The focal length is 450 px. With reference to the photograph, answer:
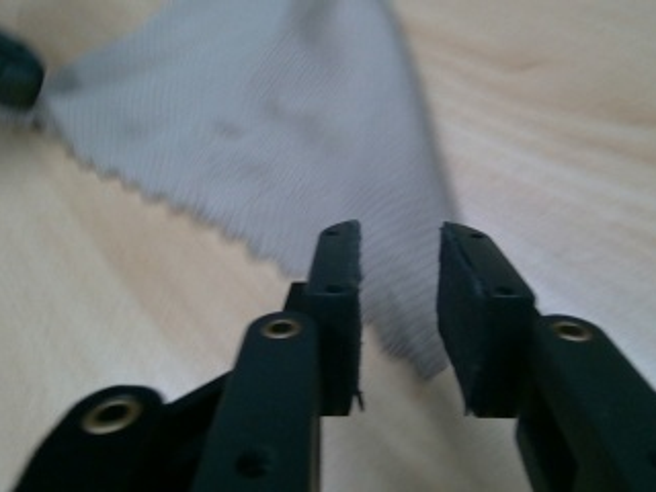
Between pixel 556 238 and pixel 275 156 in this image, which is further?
pixel 275 156

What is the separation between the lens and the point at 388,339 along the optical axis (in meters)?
0.11

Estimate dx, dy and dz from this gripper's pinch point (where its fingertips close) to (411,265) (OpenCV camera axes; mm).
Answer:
(6, -1, 15)

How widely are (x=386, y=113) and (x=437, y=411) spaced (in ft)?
0.36

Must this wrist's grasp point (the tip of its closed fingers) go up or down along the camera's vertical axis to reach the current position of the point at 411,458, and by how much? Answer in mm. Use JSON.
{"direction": "down", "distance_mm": 47}

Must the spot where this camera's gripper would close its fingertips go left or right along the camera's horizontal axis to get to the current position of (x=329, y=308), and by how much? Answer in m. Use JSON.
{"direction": "left", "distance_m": 0.018}

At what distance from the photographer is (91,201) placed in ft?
0.61

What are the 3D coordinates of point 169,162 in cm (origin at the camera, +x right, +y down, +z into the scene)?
(-6.4, -3.4, 18.6)

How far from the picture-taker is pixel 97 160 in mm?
197

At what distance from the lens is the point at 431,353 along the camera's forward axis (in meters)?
0.12

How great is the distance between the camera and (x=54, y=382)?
146 millimetres

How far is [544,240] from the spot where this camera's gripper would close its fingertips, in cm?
5.4

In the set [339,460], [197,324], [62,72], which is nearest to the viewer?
[339,460]

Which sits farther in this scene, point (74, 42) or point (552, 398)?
point (74, 42)

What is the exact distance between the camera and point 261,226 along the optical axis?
159 mm

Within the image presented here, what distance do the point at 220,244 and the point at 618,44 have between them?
0.17 m

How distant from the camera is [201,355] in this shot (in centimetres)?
14.0

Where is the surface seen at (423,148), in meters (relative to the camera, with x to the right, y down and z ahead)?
(0.034, -0.035, 0.157)

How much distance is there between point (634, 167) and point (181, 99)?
0.598 feet

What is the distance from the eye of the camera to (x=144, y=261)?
164 millimetres

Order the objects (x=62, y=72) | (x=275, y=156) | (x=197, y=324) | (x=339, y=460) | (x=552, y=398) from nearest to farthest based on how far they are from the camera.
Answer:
(x=552, y=398), (x=339, y=460), (x=197, y=324), (x=275, y=156), (x=62, y=72)

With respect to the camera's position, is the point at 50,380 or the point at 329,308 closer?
the point at 329,308

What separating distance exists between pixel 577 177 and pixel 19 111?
0.749 feet

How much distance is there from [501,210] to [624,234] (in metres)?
0.04

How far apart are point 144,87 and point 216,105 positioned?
0.138ft

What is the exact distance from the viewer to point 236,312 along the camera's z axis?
0.475 ft

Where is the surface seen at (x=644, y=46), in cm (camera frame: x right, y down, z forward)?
(12.5, -7.9, 16.5)
